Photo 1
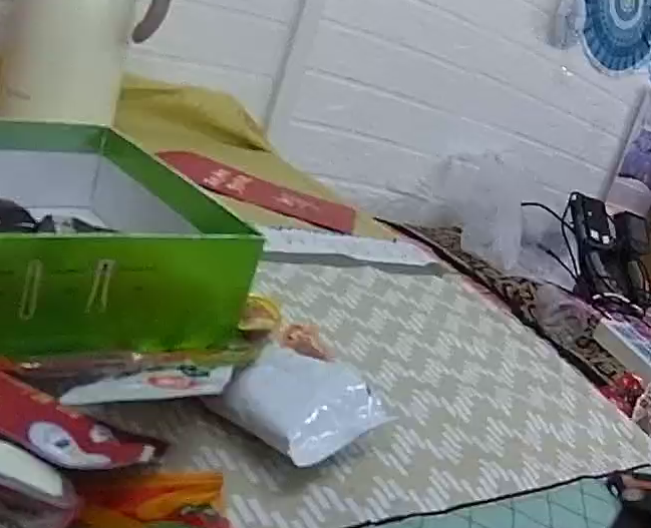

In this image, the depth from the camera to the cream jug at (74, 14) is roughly 69.3cm.
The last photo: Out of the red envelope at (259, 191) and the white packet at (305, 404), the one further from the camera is the red envelope.
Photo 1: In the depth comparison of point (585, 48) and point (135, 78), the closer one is point (135, 78).
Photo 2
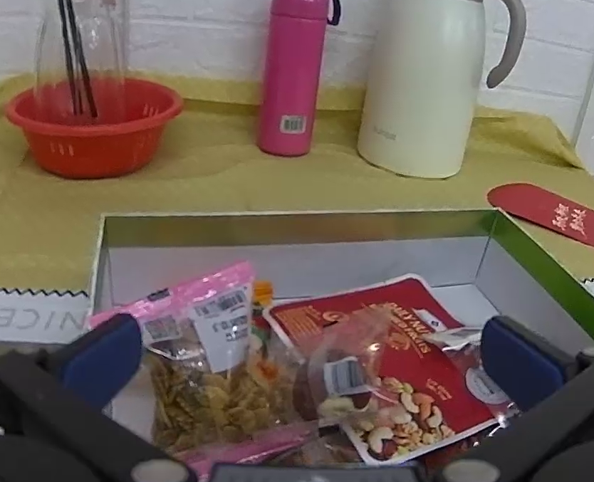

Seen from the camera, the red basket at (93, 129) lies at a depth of 43.2cm.
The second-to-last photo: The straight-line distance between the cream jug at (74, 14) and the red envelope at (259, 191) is 26.0cm.
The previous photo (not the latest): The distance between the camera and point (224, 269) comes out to 39.6cm.
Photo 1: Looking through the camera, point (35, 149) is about 50.7cm away.
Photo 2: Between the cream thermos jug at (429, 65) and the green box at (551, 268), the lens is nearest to the green box.
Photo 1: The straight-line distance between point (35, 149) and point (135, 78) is 39.5cm.
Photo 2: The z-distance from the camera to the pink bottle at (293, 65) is 55.1cm.
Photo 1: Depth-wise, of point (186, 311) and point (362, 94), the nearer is point (186, 311).
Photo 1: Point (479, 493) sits 37.4cm from the camera.
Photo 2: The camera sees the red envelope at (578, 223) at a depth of 52.8cm.
